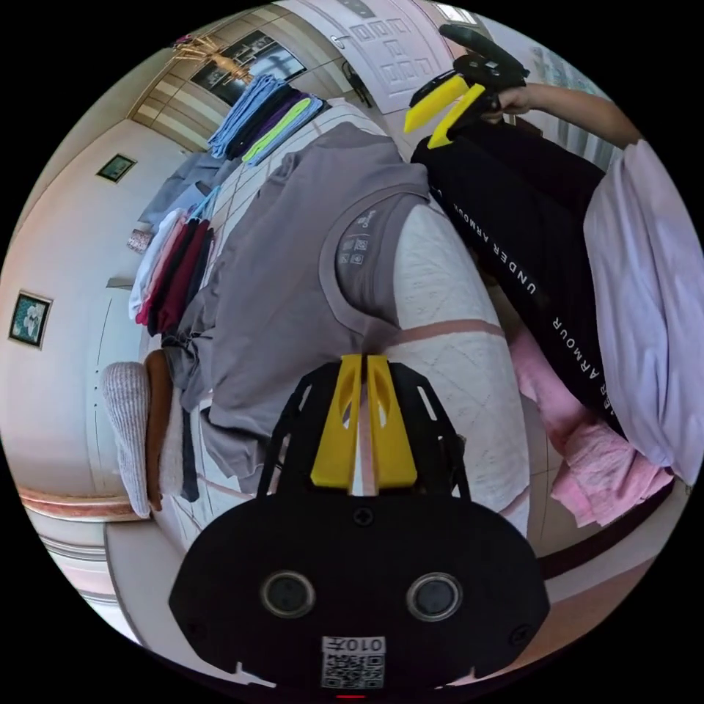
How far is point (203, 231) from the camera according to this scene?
45.9 centimetres

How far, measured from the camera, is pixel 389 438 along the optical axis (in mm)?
75

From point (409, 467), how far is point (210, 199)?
1415mm

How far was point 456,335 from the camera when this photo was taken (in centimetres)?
18.2

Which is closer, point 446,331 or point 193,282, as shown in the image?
point 446,331

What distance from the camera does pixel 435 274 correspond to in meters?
0.199

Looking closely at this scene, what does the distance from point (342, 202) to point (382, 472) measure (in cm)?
33.4

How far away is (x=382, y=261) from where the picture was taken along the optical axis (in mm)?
218

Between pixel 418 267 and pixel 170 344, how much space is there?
0.588 metres

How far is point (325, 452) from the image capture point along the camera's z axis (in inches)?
2.74

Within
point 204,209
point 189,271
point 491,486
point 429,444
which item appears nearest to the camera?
point 429,444

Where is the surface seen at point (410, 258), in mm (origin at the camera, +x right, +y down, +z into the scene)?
(63, -112, 210)

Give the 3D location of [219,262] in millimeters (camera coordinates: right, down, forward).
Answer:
(-330, -236, 411)

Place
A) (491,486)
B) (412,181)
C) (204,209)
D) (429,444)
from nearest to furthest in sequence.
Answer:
(429,444), (491,486), (412,181), (204,209)

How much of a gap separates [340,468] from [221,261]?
542 mm

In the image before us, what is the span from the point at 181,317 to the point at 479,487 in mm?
697

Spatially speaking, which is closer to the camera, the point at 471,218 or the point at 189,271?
the point at 471,218

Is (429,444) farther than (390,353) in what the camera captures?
No

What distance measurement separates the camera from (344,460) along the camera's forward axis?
67 millimetres

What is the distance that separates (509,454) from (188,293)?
28.58 inches

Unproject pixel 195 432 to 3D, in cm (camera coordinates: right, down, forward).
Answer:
(-37.7, 17.4, 38.6)

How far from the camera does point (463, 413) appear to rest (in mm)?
167

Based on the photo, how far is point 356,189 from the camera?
24.8 cm
